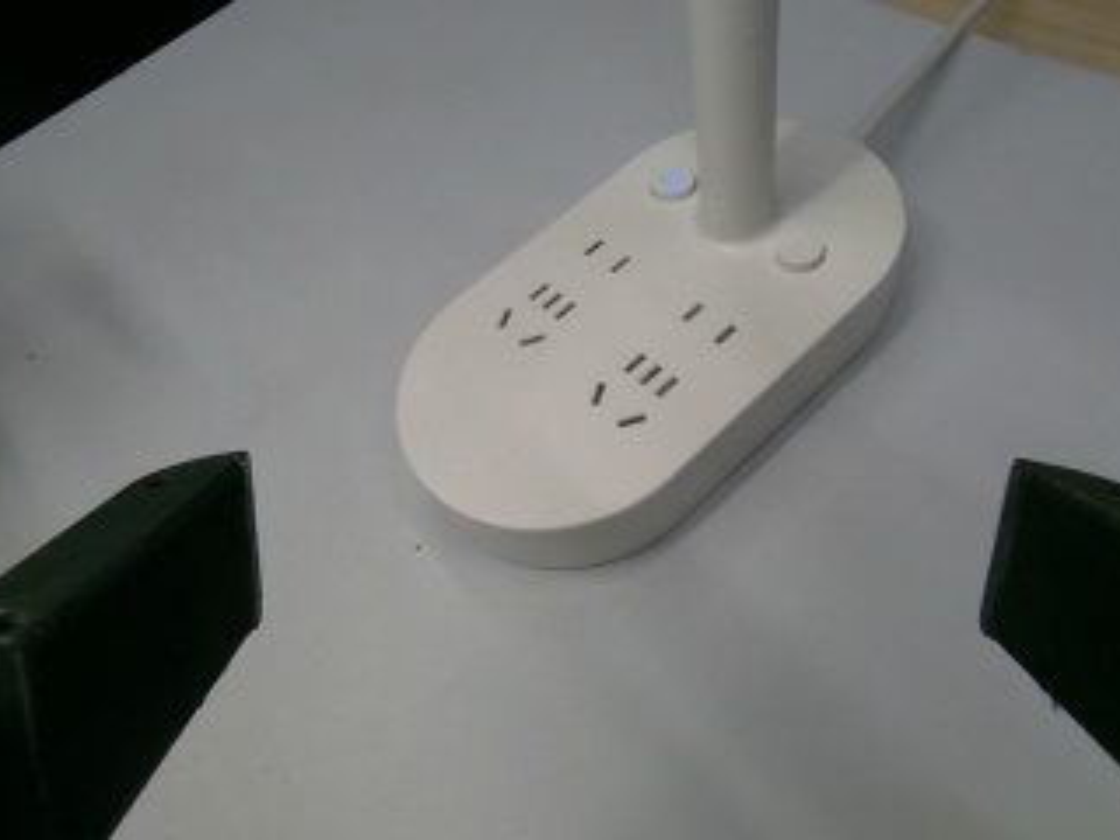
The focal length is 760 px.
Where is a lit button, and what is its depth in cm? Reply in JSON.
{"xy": [673, 180], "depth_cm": 25.4}
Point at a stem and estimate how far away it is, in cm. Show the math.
Pixel: (729, 106)
Edge pixels: (698, 120), (775, 120)
Span in the image = 775 − 698 = 77 px
True span ≈ 2.1 cm
Distance = focal length × true span ÷ span in the image = 760 × 2.1 ÷ 77 = 20.7 cm
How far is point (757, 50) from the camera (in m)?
0.185
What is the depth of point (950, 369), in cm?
22.9
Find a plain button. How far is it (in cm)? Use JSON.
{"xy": [796, 257], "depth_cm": 22.5}
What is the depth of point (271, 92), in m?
0.404
